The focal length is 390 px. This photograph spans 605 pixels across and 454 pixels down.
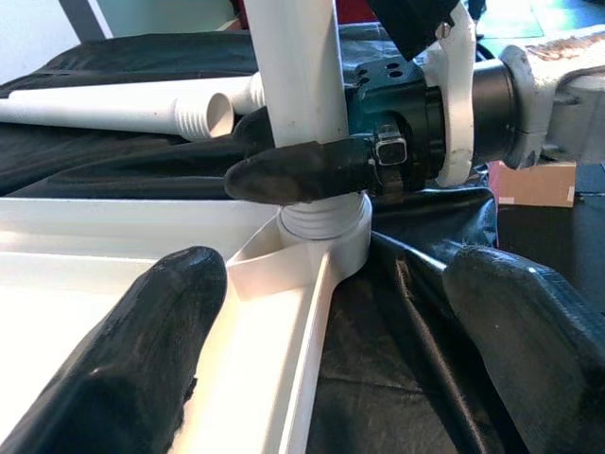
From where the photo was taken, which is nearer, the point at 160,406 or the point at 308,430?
the point at 160,406

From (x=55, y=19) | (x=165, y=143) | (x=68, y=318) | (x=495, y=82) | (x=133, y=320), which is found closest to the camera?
(x=133, y=320)

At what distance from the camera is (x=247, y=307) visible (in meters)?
0.209

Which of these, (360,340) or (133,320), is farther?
(360,340)

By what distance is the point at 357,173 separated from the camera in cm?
16.2

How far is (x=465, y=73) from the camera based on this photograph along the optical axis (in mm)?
145

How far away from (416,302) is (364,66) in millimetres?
120

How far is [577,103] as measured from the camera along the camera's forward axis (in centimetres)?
15.2

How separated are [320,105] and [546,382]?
0.430 ft

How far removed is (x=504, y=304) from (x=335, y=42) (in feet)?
0.406

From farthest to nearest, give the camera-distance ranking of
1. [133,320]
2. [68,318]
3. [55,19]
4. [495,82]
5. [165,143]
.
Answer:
[55,19] > [165,143] > [68,318] > [495,82] > [133,320]

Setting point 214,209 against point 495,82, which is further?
point 214,209

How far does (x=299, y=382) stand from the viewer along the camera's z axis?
0.497ft

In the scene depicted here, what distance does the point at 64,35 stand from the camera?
0.847 metres

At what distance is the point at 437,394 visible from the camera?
0.172 metres

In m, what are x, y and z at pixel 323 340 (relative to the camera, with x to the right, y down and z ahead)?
(0.008, 0.057, 0.193)

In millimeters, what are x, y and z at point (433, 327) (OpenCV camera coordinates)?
(63, 50, 189)

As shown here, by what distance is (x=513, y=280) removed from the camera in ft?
0.242

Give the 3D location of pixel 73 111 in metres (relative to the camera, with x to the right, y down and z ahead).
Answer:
(-0.239, -0.118, 0.382)

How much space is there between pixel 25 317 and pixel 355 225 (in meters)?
0.205

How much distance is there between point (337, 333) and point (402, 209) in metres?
0.111

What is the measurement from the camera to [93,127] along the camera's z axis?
39.1 cm

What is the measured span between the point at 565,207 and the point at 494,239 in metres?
0.963
